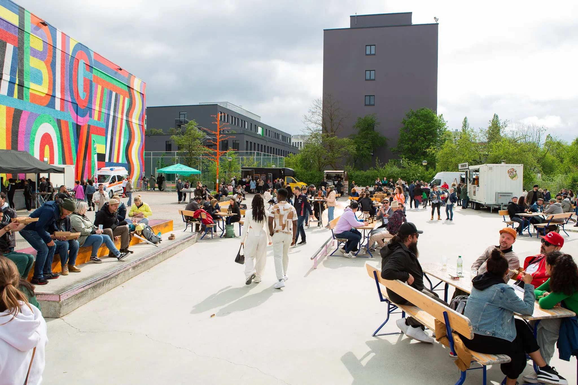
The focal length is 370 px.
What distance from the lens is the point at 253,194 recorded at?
34.9 metres

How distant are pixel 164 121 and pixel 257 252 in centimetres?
6139

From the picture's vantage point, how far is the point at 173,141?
46.2m

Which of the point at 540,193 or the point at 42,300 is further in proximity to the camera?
the point at 540,193

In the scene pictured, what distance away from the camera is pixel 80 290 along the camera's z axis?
5.43 metres

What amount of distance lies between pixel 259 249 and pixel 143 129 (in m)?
32.0

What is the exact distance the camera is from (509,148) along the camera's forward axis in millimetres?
28859

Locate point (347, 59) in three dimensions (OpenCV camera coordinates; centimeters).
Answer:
(696, -1591, 4434)

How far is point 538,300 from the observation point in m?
3.82

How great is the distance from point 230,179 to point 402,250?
1292 inches

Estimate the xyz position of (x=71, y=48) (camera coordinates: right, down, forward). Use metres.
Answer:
(-13.55, -9.02, 23.17)

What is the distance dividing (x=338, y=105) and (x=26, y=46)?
107ft

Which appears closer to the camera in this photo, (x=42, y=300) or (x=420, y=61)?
(x=42, y=300)

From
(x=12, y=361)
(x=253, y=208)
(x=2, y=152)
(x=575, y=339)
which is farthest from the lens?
(x=2, y=152)

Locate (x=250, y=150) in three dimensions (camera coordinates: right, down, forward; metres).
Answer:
(-6.17, -6.73, 59.03)

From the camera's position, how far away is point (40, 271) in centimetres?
554

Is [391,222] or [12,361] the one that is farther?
[391,222]

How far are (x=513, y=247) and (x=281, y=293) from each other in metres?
7.42

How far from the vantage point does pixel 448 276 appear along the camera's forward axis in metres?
4.72

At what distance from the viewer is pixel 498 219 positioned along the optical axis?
1714 centimetres

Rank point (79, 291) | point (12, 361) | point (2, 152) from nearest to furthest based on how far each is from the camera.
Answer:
point (12, 361)
point (79, 291)
point (2, 152)

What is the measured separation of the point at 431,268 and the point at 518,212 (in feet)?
32.6

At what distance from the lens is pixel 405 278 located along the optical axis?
4.17 metres
